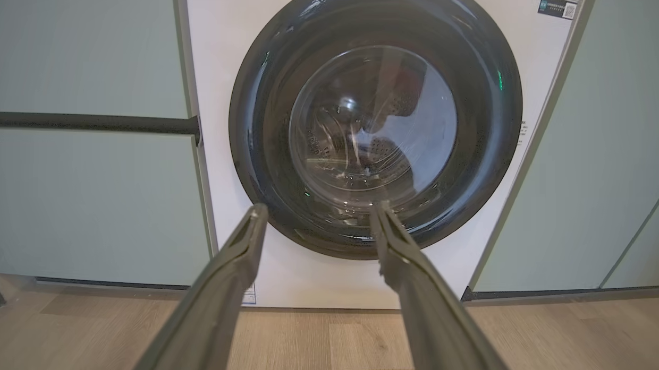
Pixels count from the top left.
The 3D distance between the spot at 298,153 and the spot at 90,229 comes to 48.4 cm.
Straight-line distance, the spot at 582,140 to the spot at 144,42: 82.4 cm.
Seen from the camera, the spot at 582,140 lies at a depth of 51.7 cm.
